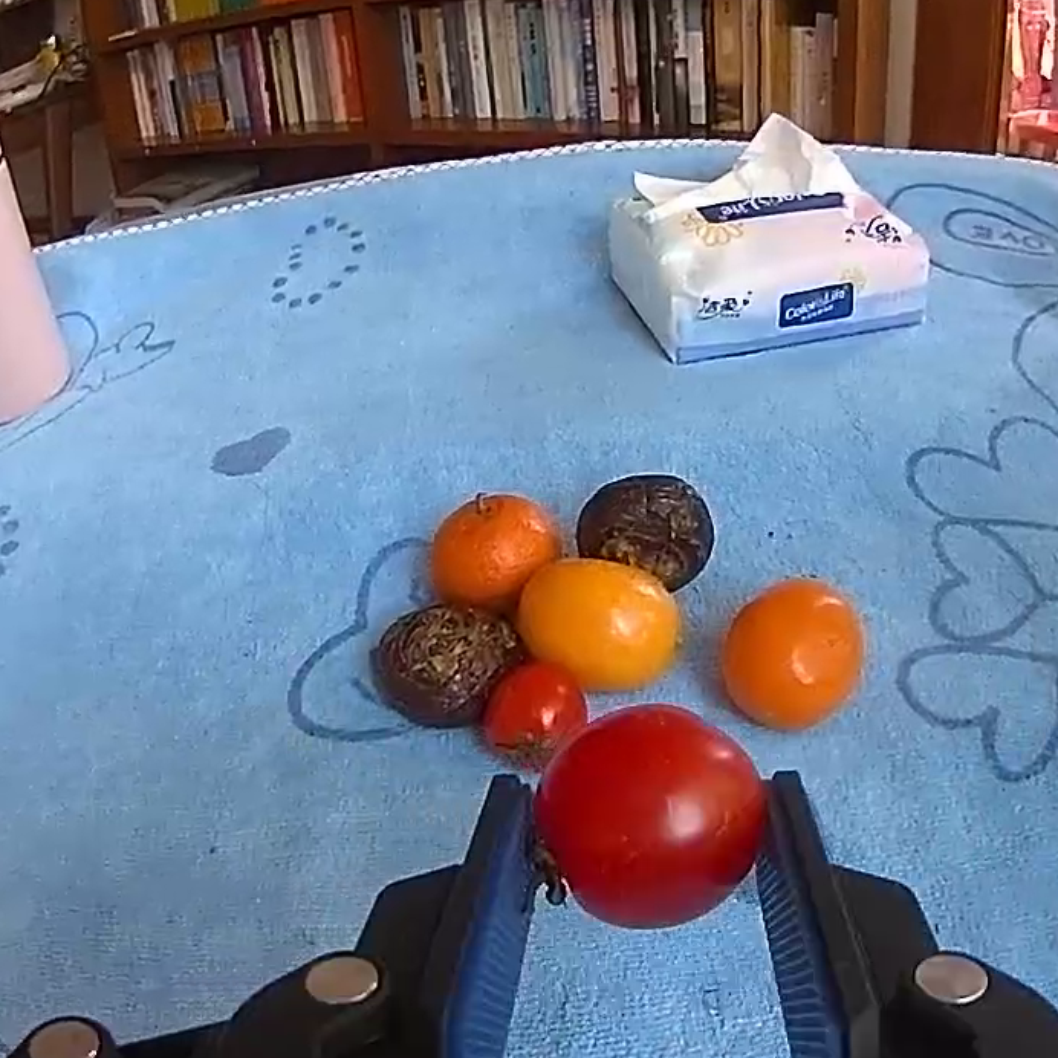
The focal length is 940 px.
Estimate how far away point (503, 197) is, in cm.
48.5
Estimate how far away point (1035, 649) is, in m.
0.265
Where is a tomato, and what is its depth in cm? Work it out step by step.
Location: (652, 815)
Endpoints: (572, 894), (729, 737)
Apparent span = √((729 - 572)² + (894 - 737)²) = 222 px
True span ≈ 2.7 cm
Depth = focal length × true span / apparent span = 940 × 2.7 / 222 = 11.4 cm
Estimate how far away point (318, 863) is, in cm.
21.7
